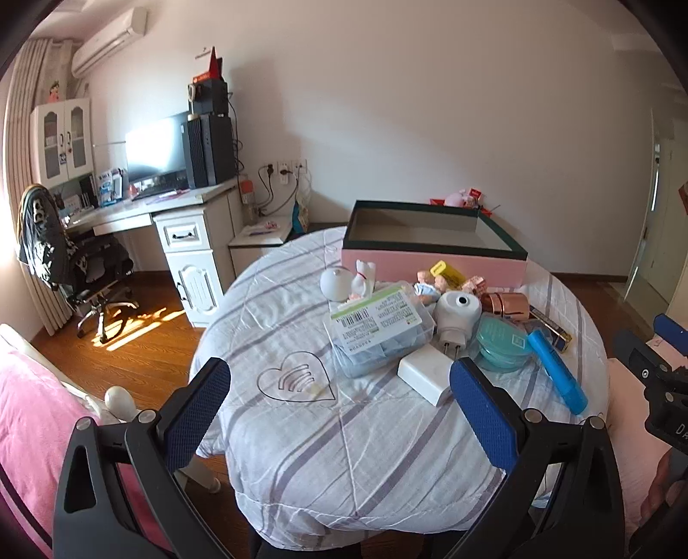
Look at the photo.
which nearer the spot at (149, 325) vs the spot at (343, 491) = spot at (343, 491)
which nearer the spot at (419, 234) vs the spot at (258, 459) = spot at (258, 459)
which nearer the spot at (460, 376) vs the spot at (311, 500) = spot at (460, 376)
